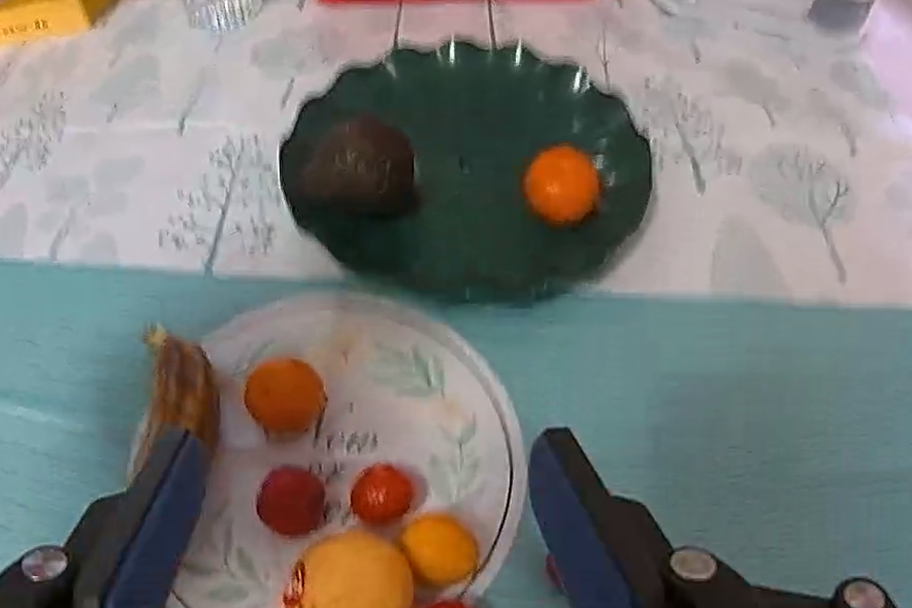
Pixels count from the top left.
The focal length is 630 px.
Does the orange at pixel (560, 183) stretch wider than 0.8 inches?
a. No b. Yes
b
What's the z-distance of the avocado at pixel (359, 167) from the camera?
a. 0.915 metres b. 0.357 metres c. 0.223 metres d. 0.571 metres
b
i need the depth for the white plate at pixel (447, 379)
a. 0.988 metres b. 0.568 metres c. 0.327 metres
c
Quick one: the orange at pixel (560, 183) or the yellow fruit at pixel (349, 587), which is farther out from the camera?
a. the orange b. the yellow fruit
a
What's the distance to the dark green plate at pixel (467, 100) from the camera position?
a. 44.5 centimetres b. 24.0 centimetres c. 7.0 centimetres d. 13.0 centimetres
a
